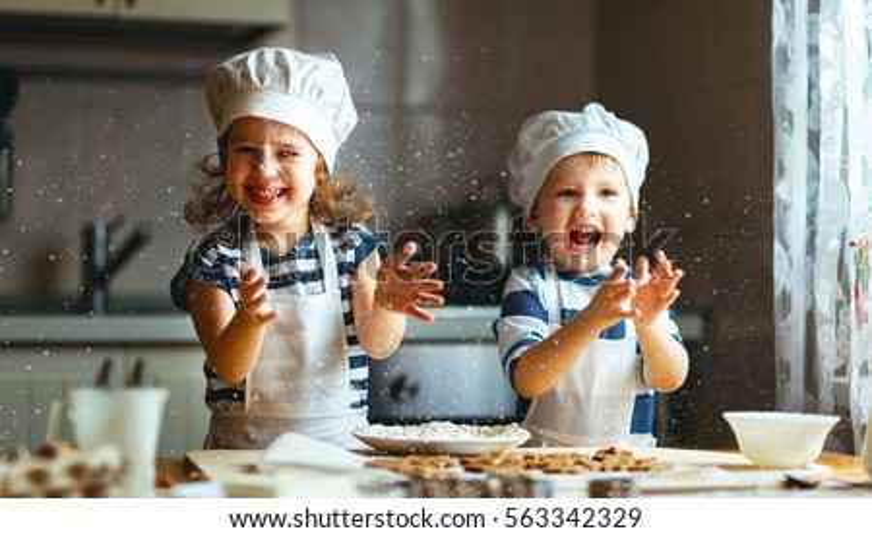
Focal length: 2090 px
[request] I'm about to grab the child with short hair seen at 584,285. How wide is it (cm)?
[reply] Roughly 25.6 cm.
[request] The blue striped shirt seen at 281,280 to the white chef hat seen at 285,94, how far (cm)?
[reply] Roughly 26.1 cm.
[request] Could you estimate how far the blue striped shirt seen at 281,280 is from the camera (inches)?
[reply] Roughly 116.1 in.
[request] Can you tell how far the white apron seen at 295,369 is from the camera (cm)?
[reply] Roughly 294.2 cm.
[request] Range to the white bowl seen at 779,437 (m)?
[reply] Roughly 2.820 m.
